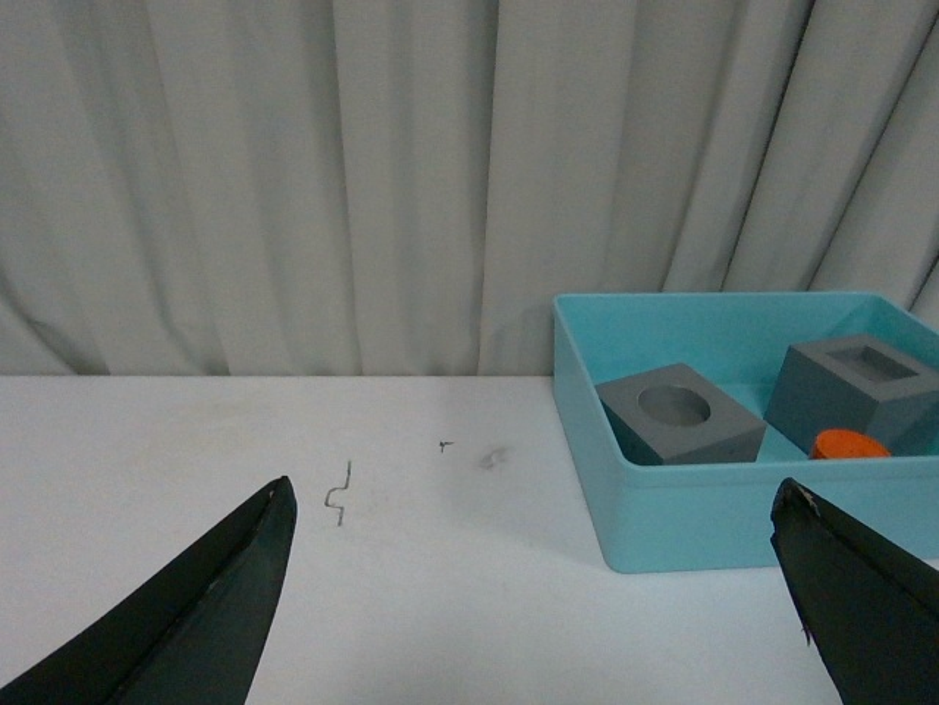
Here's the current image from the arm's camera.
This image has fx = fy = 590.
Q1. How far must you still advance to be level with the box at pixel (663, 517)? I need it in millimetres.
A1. ~189 millimetres

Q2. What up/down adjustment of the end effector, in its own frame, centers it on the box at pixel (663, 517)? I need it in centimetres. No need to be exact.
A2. down: 20 centimetres

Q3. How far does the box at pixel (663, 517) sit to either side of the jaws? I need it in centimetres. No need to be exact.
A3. right: 11 centimetres

